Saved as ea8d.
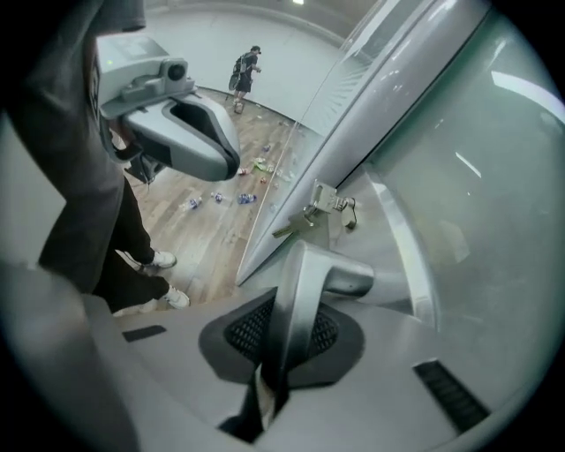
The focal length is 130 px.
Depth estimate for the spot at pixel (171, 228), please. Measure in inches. 42.9
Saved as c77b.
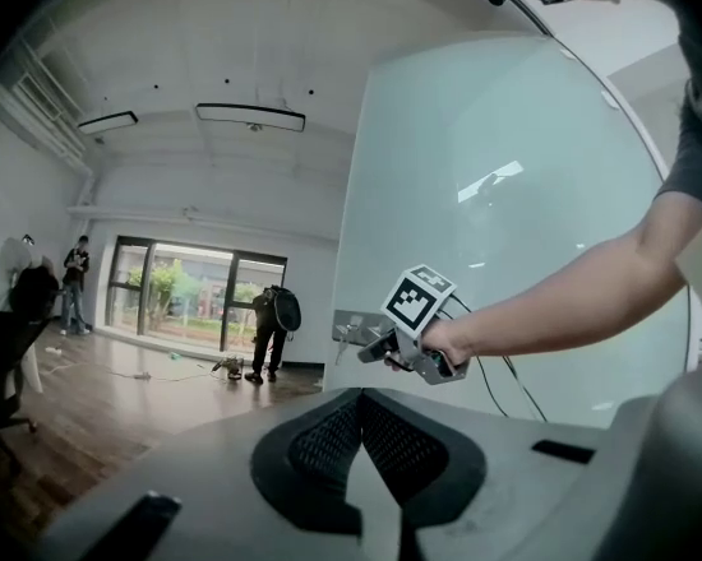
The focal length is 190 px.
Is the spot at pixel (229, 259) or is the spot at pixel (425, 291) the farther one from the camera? spot at pixel (229, 259)
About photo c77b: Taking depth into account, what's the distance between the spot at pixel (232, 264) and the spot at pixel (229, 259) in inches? 5.4
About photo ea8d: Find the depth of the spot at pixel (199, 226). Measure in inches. 47.2
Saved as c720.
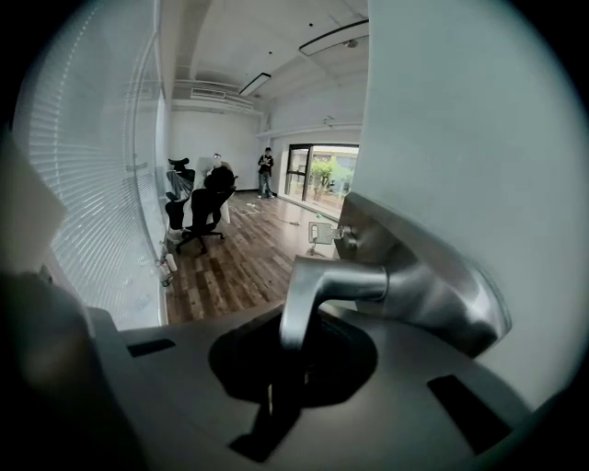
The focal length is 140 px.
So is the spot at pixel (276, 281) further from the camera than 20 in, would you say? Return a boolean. True
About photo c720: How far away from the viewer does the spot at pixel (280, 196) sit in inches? 198.1
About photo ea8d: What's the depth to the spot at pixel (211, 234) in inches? 47.4
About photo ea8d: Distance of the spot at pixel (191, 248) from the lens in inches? 42.4
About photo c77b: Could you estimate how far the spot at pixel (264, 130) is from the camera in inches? 89.1
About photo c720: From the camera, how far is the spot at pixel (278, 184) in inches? 194.9
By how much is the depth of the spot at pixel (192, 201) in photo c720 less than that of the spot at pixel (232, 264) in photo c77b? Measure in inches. 63.9
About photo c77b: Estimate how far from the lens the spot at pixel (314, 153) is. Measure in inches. 105.1
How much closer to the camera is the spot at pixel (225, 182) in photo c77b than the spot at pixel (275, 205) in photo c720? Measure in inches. 48.7
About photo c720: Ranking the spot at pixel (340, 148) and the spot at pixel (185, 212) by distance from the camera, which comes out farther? spot at pixel (340, 148)
